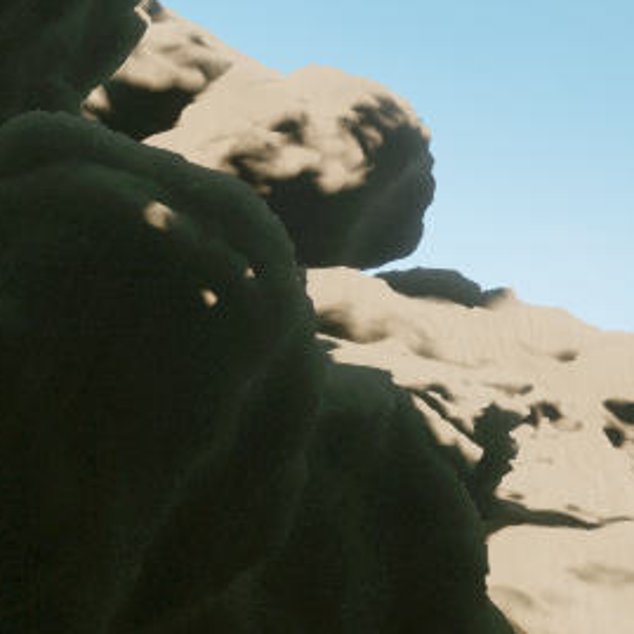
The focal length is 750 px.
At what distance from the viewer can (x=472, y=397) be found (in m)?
45.7

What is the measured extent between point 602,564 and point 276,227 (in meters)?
43.9

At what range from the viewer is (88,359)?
1412 centimetres

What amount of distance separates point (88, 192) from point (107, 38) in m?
39.0

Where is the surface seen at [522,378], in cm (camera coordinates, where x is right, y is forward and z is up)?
(1672, 7178, -484)

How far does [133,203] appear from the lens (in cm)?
1571

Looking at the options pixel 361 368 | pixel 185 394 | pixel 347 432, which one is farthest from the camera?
pixel 361 368

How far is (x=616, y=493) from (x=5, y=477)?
5839 cm

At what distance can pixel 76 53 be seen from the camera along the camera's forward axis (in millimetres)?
46503

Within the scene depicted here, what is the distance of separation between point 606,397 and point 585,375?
9.45 feet

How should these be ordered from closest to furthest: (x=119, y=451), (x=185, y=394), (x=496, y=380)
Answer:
(x=119, y=451), (x=185, y=394), (x=496, y=380)

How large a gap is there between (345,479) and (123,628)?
37.4 feet

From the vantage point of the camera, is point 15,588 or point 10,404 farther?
point 10,404

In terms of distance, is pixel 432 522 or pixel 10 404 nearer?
pixel 10 404

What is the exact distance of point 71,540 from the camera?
1238cm

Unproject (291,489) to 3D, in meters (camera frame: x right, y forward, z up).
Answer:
(-0.98, 22.67, -4.86)

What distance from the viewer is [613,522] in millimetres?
61502

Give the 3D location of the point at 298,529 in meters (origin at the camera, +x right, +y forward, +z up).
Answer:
(-0.94, 27.13, -7.13)

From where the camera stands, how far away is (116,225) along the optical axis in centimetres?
1547

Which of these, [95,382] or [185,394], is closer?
[95,382]

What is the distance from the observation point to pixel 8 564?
38.7 feet

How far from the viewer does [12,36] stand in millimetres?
29639

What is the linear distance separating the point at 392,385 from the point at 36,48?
79.2ft
